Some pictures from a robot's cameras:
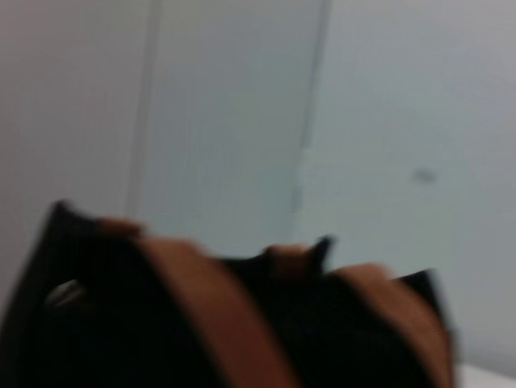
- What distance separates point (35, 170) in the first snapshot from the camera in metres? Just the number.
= 0.507
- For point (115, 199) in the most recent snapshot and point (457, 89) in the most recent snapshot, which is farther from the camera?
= point (457, 89) in the most recent snapshot
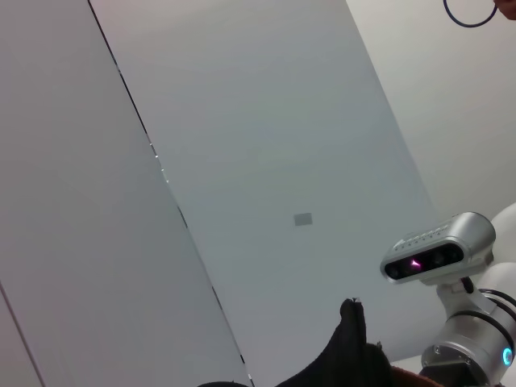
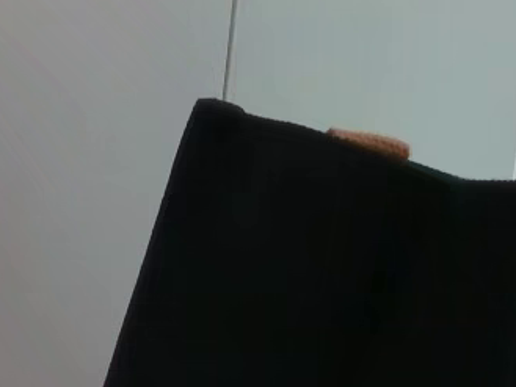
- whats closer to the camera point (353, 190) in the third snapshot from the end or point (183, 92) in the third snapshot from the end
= point (183, 92) in the third snapshot from the end
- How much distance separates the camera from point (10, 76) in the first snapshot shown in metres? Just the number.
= 0.471
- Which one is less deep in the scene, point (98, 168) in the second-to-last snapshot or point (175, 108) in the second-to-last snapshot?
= point (98, 168) in the second-to-last snapshot
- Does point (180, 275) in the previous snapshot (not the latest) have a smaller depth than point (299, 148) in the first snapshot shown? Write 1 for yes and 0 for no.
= 1
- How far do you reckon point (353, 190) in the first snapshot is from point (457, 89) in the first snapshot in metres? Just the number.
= 0.222
